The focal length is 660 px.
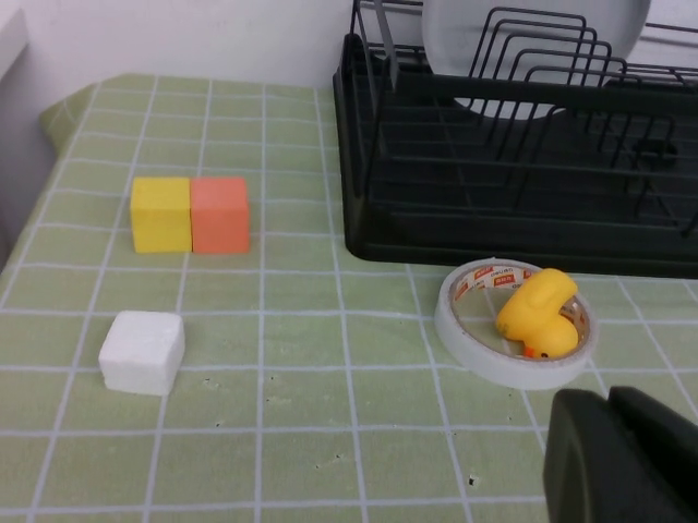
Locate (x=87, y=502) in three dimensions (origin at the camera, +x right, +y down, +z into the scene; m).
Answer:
(-0.118, 0.107, 0.305)

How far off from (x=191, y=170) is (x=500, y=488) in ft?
1.155

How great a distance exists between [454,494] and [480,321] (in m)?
0.131

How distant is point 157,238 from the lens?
0.438 metres

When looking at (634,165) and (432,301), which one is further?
(634,165)

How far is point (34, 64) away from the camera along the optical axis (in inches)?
26.75

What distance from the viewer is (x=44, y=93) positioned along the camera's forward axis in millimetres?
700

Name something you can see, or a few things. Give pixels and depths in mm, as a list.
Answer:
- rack [491, 229]: 465 mm
- white block [143, 351]: 342 mm

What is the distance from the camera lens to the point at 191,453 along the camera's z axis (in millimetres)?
331

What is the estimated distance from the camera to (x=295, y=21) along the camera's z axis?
0.665 m

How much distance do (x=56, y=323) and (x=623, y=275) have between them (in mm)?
376

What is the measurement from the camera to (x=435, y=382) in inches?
15.12

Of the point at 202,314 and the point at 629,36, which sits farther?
the point at 629,36

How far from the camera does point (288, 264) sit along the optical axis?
45.9 centimetres

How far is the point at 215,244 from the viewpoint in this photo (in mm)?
449

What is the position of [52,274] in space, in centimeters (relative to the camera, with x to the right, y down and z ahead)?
(-18.7, 0.2, 42.6)

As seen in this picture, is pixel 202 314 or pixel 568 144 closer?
pixel 202 314

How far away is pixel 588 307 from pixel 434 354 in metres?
0.098
